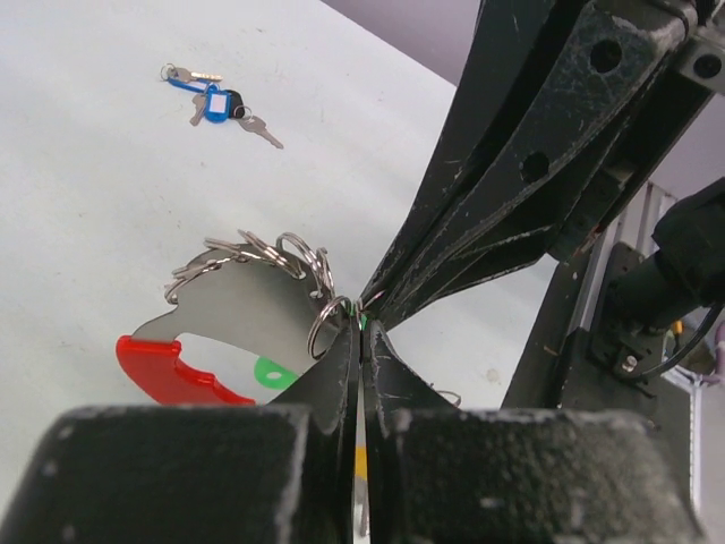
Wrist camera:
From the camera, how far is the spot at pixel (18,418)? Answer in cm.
23.8
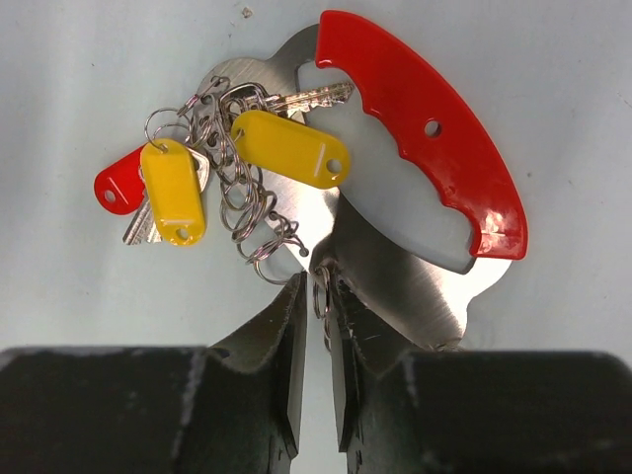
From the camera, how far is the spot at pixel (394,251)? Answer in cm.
16.0
